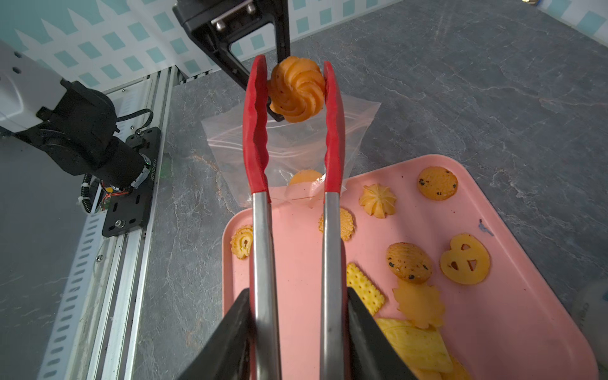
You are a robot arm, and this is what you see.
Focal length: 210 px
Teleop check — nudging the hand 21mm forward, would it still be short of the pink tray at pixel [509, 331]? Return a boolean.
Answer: True
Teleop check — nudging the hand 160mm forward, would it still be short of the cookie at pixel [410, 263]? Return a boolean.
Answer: False
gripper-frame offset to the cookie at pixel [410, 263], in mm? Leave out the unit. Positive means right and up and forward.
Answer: [110, -74, 96]
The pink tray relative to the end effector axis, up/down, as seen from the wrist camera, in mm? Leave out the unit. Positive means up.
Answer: -103
